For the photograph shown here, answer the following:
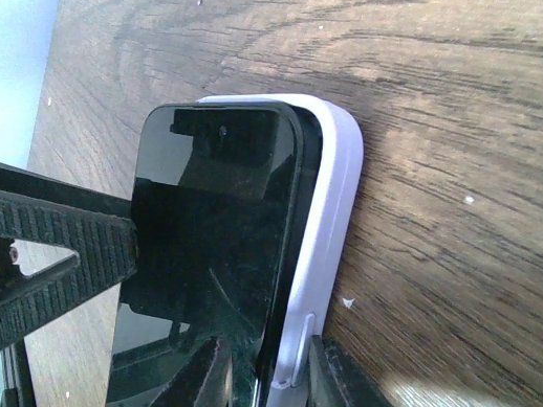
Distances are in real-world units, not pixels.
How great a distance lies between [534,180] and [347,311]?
0.155ft

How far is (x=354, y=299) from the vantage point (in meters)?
0.09

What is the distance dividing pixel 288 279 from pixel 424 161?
0.128 ft

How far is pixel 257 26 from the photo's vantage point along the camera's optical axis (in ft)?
0.44

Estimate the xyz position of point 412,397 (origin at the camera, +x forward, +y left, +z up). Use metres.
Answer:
(0.081, -0.028, -0.039)

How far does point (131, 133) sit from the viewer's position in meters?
0.21

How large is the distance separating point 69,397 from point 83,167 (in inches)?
5.83

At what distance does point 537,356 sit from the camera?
0.215 feet

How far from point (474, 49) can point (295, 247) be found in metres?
0.05

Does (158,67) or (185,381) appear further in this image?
(158,67)

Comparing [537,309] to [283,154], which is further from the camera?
[283,154]

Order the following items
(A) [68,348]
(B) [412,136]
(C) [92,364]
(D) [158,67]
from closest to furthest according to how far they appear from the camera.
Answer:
(B) [412,136]
(D) [158,67]
(C) [92,364]
(A) [68,348]

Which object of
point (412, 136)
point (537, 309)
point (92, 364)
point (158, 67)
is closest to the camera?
point (537, 309)

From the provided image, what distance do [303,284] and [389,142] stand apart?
0.04m

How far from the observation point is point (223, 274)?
10.8 cm

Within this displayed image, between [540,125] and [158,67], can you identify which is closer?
[540,125]

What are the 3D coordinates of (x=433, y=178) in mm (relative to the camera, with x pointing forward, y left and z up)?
(82, -32, 5)

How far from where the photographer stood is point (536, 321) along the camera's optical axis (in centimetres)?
6.6

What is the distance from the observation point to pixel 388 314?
0.09m

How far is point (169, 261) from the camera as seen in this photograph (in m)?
0.13

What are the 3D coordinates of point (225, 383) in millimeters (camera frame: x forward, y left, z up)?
(86, 10, -39)

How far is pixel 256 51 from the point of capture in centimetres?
13.4

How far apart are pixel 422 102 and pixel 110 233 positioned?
8.5 cm
